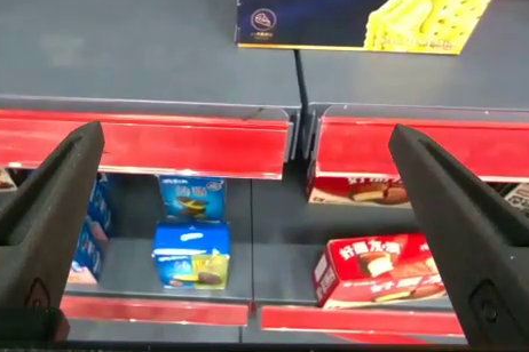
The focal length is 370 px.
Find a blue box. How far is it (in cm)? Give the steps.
Location: (190, 244)
Endpoints: (154, 256), (229, 256)
Size in the image = 229 - 154 = 75 px
Physical size ≈ 9.6 cm
Depth = focal length × physical size / size in the image = 370 × 9.6 / 75 = 47.4 cm
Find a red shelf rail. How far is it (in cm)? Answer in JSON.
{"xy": [157, 144], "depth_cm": 23.8}
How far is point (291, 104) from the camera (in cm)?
23.5
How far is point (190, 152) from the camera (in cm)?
24.0
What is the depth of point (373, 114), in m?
0.23
